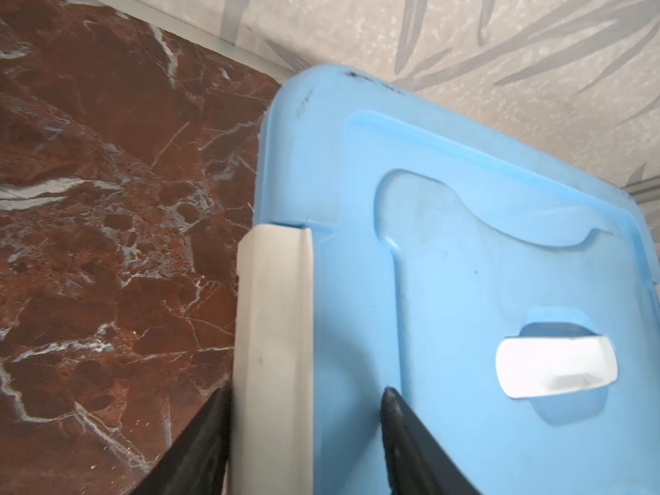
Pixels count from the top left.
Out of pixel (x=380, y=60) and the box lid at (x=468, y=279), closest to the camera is the box lid at (x=468, y=279).
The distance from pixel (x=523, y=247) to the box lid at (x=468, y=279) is 0.054 metres.
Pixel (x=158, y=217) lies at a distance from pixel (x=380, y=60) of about 0.313 metres.
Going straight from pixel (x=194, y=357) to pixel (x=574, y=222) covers 0.298 metres.
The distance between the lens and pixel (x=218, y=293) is 0.243 metres.
